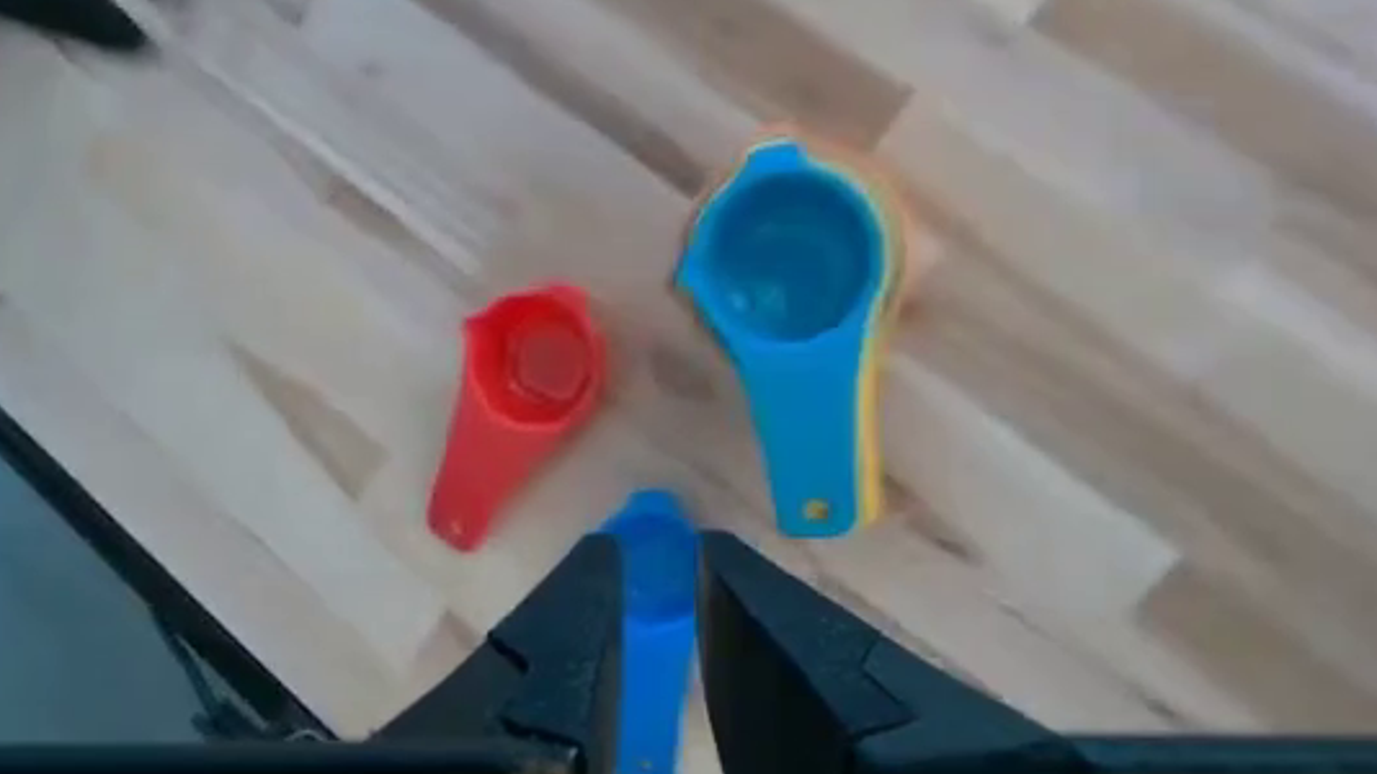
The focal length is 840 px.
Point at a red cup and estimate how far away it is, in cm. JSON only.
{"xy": [532, 370], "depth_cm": 38.2}
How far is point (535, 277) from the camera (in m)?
0.39
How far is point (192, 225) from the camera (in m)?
0.44
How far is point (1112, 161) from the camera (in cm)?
32.7
